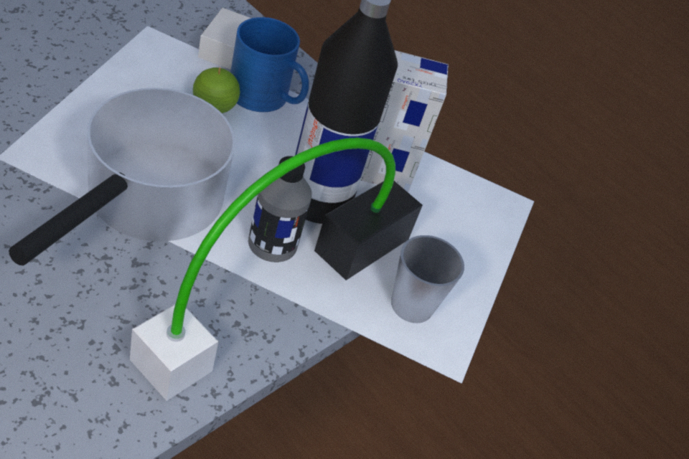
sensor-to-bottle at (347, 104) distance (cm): 101
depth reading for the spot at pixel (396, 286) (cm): 105
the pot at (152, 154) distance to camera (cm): 116
